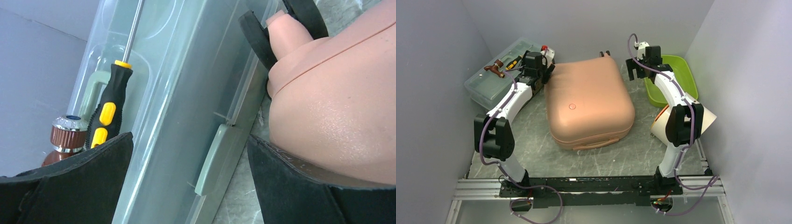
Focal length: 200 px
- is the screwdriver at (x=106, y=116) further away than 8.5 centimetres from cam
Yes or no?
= yes
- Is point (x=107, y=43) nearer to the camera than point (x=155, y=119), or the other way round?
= point (x=155, y=119)
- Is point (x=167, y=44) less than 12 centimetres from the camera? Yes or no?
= no
